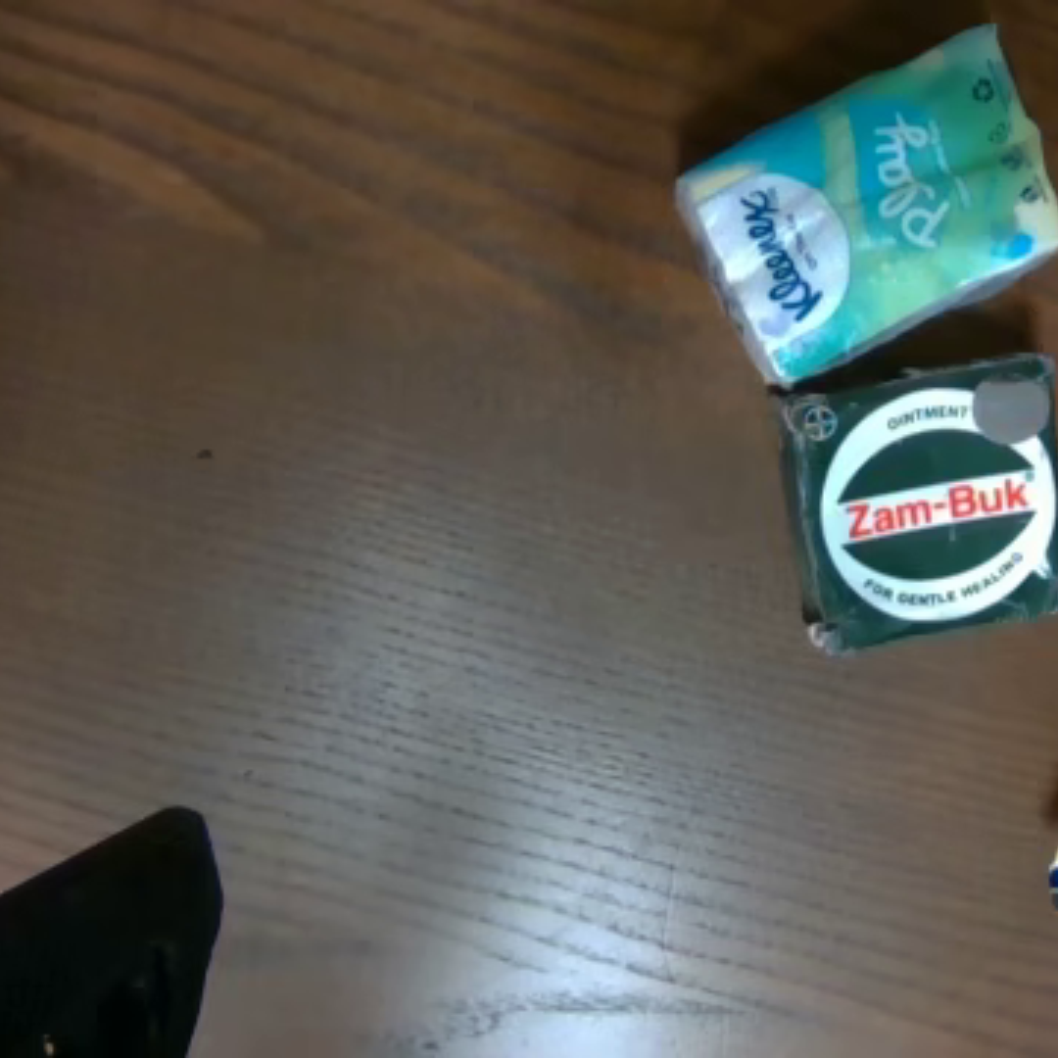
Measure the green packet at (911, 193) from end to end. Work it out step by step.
Actual span ≈ 7.7 cm
Edges: (717, 285), (1039, 134)
Apparent span = √((1039 - 717)² + (285 - 134)²) = 356 px
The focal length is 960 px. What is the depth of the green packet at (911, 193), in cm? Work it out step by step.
Distance = focal length · actual span / apparent span = 960 · 7.7 / 356 = 20.8 cm
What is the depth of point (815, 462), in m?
0.222
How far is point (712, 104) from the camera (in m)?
0.229
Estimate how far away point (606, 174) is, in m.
0.231
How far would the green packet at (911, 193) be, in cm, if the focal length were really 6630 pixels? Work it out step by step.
Distance = focal length · actual span / apparent span = 6630 · 7.7 / 356 = 143.4 cm
